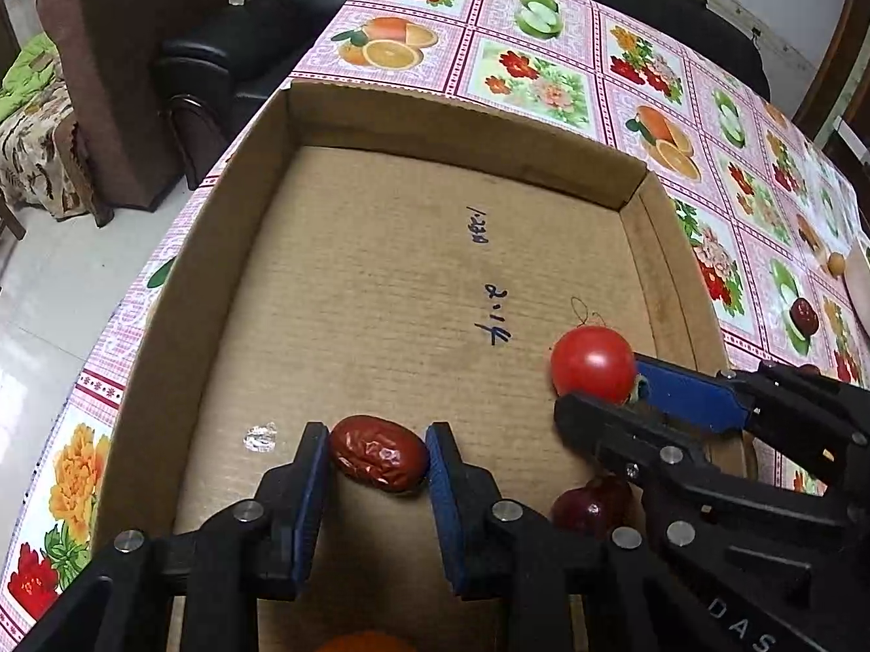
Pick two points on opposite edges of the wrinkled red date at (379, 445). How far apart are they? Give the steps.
Real span ≈ 2.0 cm
Opposite edges: (367, 485), (388, 420)
Apparent span = √((388 - 367)² + (485 - 420)²) = 68 px
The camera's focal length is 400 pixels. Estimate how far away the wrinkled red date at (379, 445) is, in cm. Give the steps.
Distance from the camera = focal length × real span / apparent span = 400 × 2.0 / 68 = 11.8 cm
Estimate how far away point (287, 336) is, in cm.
14.7
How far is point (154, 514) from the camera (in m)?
0.103
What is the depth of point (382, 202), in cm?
18.2
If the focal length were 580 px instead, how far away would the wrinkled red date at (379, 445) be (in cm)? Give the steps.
Distance from the camera = focal length × real span / apparent span = 580 × 2.0 / 68 = 17.1 cm
